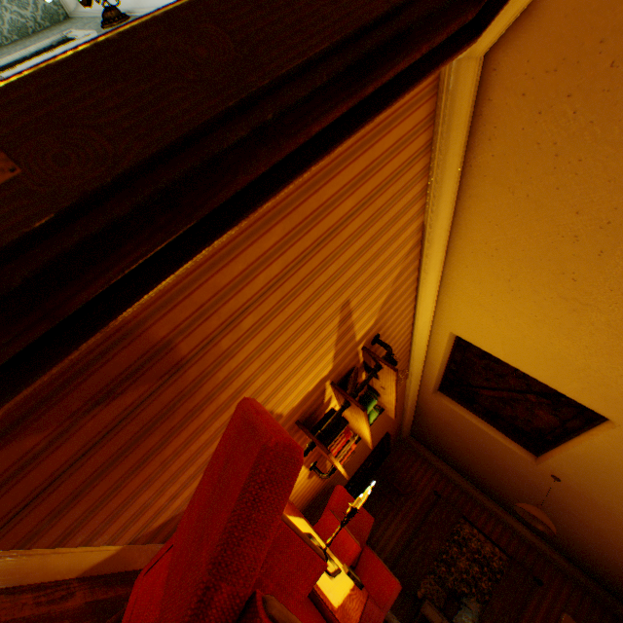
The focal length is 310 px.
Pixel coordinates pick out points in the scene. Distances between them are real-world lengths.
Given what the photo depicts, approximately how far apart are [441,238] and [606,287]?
1.12 m

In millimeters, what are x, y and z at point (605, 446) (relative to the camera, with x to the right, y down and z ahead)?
(2904, 1330, 3072)

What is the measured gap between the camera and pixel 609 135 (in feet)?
4.98

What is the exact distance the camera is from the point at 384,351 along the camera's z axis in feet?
11.0

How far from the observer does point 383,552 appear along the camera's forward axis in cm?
675

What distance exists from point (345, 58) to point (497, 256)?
2274mm

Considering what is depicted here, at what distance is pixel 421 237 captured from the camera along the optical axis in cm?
254

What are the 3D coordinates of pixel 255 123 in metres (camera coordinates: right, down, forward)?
(-0.10, -0.34, 0.57)

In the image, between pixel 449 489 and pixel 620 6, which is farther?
pixel 449 489

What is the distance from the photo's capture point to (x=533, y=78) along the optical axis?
1568 millimetres

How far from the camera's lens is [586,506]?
416cm

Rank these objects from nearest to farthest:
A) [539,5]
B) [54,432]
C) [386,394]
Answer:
1. [54,432]
2. [539,5]
3. [386,394]

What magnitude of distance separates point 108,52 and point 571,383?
12.1 feet

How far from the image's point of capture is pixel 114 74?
0.48 metres

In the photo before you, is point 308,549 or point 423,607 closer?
point 308,549

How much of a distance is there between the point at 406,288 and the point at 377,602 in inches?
146

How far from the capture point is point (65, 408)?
1.06 meters

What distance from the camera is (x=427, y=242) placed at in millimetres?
2588

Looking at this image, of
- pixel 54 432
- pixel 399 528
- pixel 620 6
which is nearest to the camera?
pixel 54 432

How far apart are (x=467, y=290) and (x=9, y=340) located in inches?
124

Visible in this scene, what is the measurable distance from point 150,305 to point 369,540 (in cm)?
751

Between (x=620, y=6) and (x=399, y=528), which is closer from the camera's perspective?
(x=620, y=6)

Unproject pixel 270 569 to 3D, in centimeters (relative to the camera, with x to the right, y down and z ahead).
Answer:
(-20, 125, 150)
